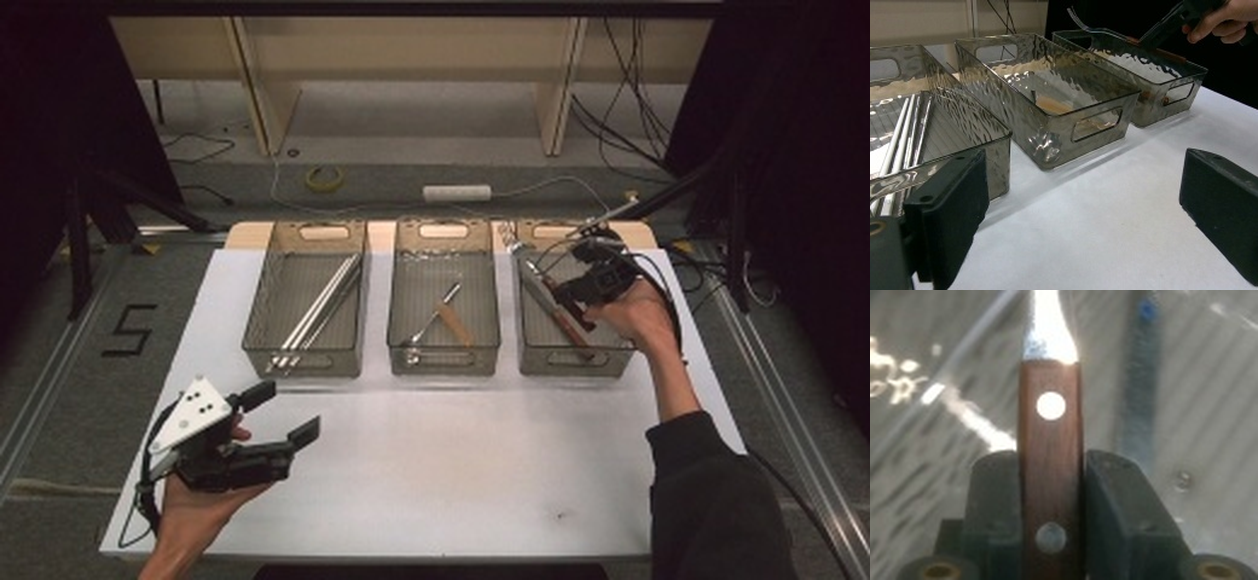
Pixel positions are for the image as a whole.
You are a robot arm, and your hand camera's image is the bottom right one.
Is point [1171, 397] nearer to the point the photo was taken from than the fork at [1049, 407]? No.
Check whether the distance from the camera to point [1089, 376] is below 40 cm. Yes.
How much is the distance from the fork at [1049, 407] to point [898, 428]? 145 mm.
